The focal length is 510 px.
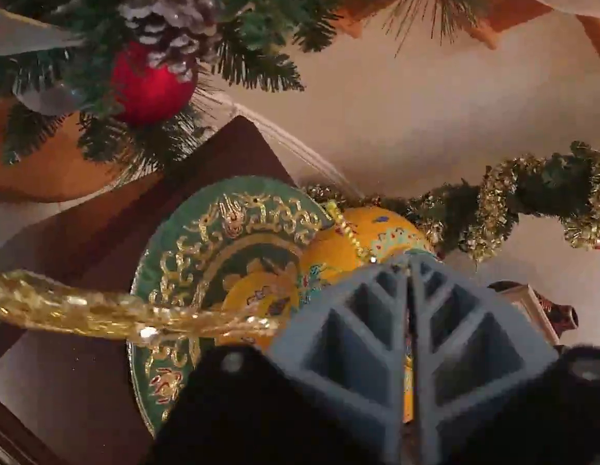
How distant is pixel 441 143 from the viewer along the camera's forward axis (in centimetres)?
112.2

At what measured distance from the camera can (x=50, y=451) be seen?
347mm

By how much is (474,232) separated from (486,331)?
1.00 m

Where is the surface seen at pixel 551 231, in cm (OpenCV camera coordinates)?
(63.9, 1.6, 123.4)

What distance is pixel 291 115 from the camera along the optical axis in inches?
49.98

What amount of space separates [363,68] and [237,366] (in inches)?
40.82

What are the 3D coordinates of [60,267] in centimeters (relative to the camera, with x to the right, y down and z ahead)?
(-18.3, 2.9, 41.3)

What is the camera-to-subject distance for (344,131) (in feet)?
4.03

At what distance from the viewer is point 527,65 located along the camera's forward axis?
0.87 metres

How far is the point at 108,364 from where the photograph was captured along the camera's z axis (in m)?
0.38

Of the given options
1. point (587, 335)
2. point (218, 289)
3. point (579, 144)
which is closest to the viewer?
point (218, 289)

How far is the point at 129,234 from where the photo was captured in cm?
40.5

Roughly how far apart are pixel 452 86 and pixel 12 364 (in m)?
0.89

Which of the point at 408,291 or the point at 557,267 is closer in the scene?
the point at 408,291

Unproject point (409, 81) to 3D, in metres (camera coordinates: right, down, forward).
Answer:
(0.219, -0.310, 1.016)

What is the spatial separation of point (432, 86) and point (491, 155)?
0.22m

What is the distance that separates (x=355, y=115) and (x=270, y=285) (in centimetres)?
78.7

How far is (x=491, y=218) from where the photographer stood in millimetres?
1007

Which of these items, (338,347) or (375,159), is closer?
(338,347)

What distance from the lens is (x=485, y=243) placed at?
3.385ft

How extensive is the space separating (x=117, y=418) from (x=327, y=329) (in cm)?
34.1

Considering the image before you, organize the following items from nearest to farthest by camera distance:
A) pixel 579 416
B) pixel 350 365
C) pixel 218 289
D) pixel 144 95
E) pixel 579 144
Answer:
pixel 579 416
pixel 350 365
pixel 144 95
pixel 218 289
pixel 579 144

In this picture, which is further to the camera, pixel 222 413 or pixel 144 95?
pixel 144 95
